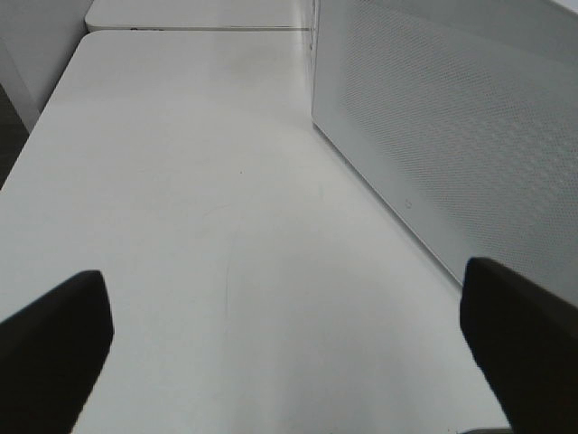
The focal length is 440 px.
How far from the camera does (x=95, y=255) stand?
0.44 metres

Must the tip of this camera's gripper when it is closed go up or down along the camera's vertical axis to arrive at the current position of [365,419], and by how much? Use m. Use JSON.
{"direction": "down", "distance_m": 0.135}

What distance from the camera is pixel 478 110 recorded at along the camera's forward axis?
0.32m

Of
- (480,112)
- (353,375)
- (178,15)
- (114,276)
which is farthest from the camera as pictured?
(178,15)

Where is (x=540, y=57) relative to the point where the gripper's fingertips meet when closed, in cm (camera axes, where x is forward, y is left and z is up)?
(14.4, -14.9, 11.4)

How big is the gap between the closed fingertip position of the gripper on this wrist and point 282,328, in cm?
28.0

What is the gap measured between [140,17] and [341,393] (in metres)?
0.72

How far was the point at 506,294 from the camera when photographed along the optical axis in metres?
0.10

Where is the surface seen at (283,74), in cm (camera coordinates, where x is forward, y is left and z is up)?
(66.9, 0.6, 18.4)

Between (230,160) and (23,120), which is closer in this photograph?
(230,160)

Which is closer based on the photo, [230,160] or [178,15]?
[230,160]

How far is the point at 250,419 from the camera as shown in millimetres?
338

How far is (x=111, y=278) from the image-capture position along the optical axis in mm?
424

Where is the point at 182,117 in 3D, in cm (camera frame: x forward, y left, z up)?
(59.8, 14.0, 10.6)

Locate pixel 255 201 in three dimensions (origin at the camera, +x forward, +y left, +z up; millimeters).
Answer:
(492, 36, -4)

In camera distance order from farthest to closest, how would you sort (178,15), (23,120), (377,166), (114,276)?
(178,15), (23,120), (377,166), (114,276)

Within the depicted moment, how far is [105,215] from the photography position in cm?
47.9

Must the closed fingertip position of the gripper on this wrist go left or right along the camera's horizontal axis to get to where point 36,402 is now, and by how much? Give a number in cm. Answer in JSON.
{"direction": "left", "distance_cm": 4.9}

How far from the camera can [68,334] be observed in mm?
100

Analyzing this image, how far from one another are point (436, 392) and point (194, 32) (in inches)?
25.80

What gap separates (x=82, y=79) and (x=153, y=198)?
0.29 m

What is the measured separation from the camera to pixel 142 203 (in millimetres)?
490

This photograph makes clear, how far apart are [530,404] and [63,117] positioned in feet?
2.08

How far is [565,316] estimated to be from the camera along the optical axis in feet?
0.29

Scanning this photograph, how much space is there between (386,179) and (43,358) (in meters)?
0.41
